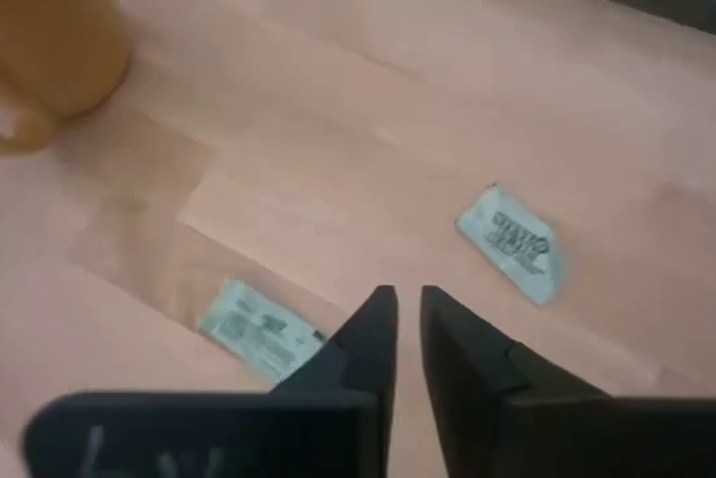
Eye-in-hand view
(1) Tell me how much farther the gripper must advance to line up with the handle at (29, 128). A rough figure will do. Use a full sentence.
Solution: Moving straight along its axis, the tool tip reaches the level of the handle at (29, 128) after 141 millimetres.
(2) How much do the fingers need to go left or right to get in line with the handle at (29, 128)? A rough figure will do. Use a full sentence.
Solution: To line the gripper up with the handle at (29, 128), it needs to move 193 millimetres left.
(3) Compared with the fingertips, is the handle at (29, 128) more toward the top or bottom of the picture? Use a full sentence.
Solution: The handle at (29, 128) is nearer the top of the picture than the fingertips.
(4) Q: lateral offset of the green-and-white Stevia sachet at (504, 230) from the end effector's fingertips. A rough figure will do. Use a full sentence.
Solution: The side-to-side move that centers the gripper on the green-and-white Stevia sachet at (504, 230) is 65 millimetres right.
